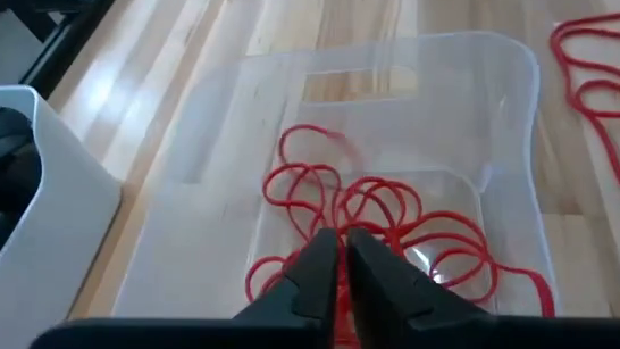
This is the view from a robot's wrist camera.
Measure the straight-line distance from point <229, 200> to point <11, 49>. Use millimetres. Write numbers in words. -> Two thousand nine hundred twelve millimetres
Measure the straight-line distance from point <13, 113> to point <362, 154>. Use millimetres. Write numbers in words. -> Two hundred six millimetres
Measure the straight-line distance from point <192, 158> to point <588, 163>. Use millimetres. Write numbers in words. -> Two hundred thirty-four millimetres
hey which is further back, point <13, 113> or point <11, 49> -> Point <11, 49>
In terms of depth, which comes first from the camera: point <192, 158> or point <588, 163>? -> Point <588, 163>
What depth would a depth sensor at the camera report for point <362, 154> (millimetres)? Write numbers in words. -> Two hundred twenty-two millimetres
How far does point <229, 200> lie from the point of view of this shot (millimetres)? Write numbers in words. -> Two hundred twenty-six millimetres
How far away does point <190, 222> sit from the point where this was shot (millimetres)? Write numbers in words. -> Two hundred twenty-four millimetres
